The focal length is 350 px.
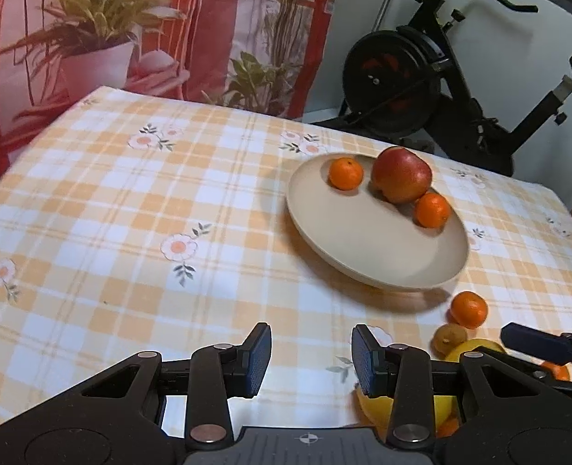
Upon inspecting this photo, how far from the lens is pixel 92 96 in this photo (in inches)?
17.90

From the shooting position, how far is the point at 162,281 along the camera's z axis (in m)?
0.258

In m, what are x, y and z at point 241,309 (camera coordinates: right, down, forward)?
(-0.034, 0.058, 0.256)

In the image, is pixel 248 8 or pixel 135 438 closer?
pixel 135 438

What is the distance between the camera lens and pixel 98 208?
0.295 meters

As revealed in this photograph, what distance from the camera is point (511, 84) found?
1.129 metres

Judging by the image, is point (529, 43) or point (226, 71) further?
point (529, 43)

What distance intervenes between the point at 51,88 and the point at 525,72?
5.102 feet

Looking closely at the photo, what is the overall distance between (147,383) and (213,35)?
29.15 inches

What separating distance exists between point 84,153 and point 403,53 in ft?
4.072

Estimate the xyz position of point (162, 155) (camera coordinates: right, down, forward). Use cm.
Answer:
(-14.1, -8.8, 37.0)

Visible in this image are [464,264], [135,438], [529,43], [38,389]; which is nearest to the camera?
[135,438]

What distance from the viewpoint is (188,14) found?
1.815 feet

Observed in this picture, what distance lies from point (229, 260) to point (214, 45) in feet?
1.929

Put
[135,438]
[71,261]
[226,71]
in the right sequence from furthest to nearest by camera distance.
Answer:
[226,71] → [71,261] → [135,438]

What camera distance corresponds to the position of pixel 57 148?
1.141 feet

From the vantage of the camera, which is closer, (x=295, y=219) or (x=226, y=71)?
(x=295, y=219)

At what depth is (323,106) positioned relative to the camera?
64.54 inches

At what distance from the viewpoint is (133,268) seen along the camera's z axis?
260 mm

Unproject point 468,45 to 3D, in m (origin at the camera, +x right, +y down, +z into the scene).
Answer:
(0.786, -0.844, 1.208)

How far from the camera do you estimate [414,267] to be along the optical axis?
317 millimetres

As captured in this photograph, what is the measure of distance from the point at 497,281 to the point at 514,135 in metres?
0.964

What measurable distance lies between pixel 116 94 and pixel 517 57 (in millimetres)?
1446
